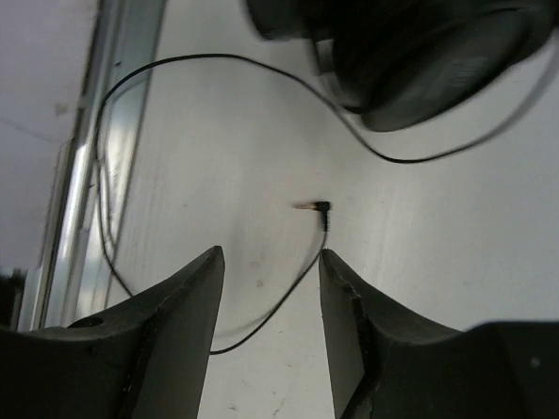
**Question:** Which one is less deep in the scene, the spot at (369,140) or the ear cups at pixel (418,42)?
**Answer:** the ear cups at pixel (418,42)

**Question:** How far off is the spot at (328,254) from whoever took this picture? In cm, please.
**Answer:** 13.8cm

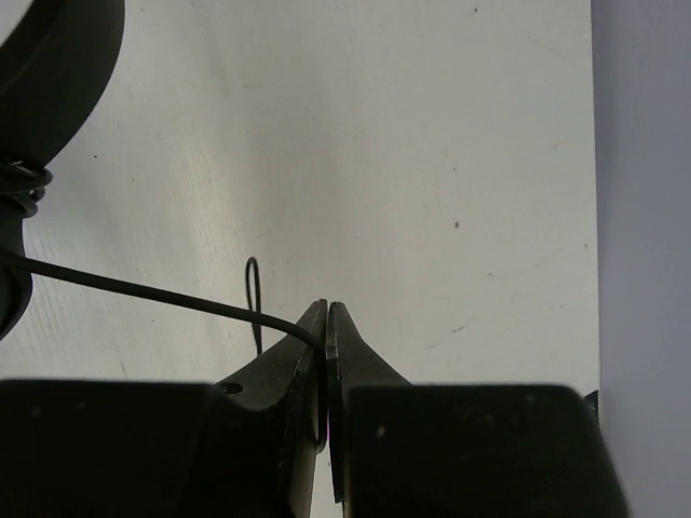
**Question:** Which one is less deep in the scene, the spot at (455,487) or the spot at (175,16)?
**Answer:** the spot at (455,487)

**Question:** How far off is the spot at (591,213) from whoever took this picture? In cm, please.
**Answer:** 51.3cm

